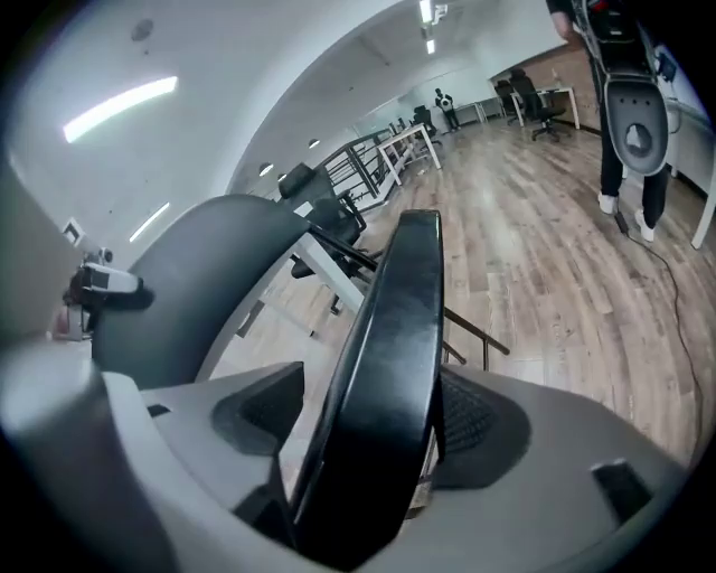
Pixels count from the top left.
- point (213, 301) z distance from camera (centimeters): 23.4
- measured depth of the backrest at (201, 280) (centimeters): 22.0
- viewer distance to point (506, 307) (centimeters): 64.5
